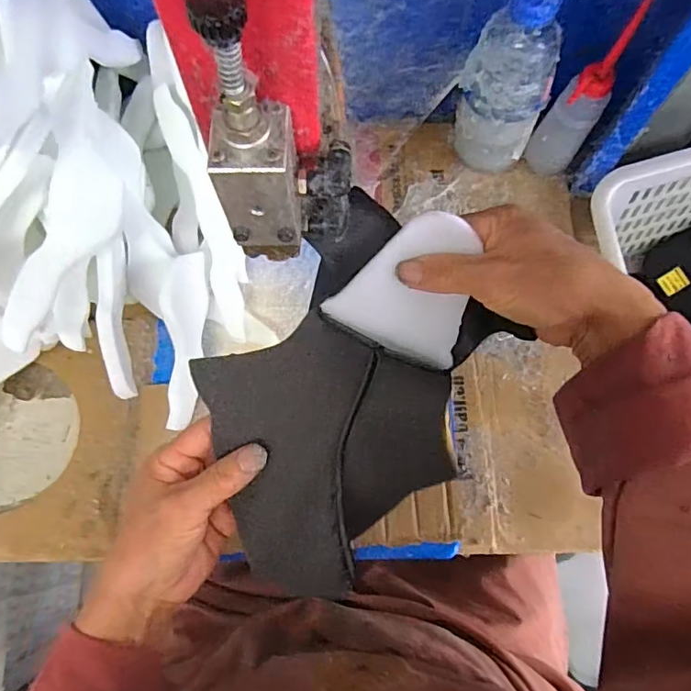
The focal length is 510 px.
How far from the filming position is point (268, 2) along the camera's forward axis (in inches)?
7.55

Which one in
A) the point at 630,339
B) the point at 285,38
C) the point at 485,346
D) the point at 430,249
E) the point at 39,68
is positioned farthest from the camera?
the point at 485,346

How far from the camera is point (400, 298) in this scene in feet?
1.121

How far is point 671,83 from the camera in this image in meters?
0.463

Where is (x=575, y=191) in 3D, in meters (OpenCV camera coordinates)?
(0.259, -0.172, 0.594)

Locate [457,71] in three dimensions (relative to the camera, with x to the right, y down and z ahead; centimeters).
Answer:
(11.5, -28.0, 54.8)

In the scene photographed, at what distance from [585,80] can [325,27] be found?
0.378m

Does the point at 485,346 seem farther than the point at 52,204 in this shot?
Yes

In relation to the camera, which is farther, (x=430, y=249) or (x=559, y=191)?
(x=559, y=191)

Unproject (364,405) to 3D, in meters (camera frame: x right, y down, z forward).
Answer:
(0.012, 0.039, 0.330)

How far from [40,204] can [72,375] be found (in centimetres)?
17.5

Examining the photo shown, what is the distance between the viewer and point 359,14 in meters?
0.517

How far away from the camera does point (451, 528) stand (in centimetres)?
46.0

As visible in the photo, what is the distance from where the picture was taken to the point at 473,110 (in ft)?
1.743

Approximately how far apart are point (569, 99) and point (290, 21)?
428mm

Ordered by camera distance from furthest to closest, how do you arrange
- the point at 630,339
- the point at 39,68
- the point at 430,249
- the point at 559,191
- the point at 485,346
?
the point at 559,191
the point at 485,346
the point at 39,68
the point at 430,249
the point at 630,339

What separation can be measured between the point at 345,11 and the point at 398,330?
0.351 metres

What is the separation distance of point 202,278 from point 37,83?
0.635ft

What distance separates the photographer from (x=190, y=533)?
12.12 inches

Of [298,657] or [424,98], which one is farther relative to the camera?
[424,98]

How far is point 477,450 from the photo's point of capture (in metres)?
0.493

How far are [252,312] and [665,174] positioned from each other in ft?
1.561

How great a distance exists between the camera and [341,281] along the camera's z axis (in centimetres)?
33.7
